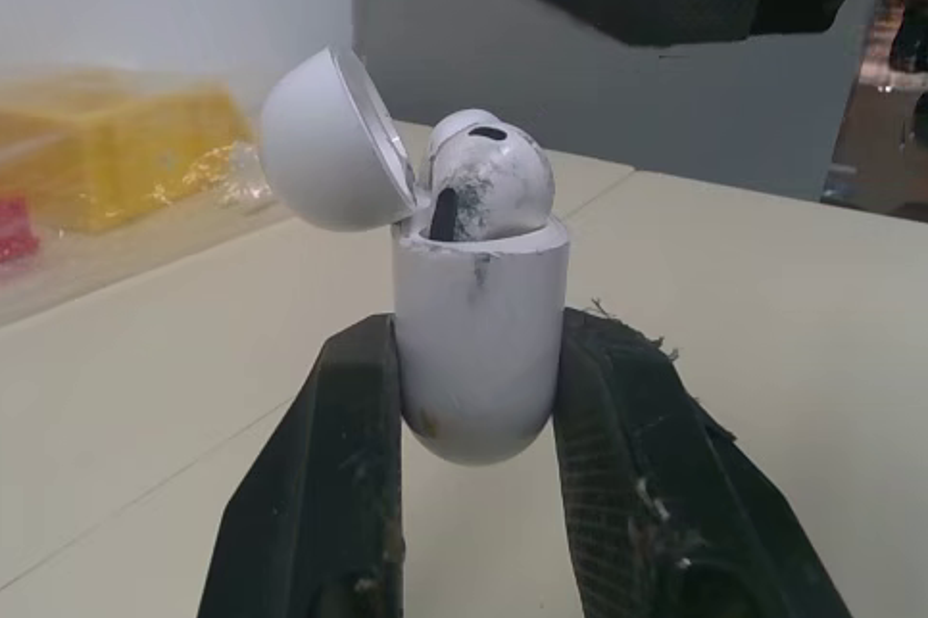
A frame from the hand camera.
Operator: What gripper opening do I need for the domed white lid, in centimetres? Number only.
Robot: 1.5
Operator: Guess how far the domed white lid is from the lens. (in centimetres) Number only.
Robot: 7.9
